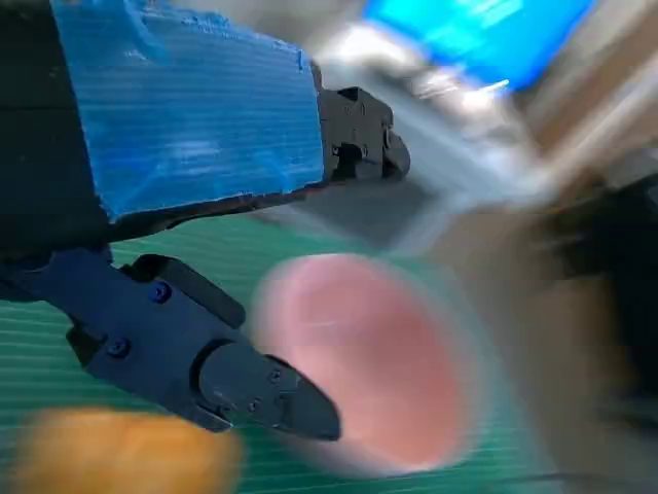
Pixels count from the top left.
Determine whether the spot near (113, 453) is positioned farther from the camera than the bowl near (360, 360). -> nope
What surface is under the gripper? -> It is a green surface with thin lines running across it.
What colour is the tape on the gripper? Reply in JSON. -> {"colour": "blue"}
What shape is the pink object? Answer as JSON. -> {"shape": "round"}
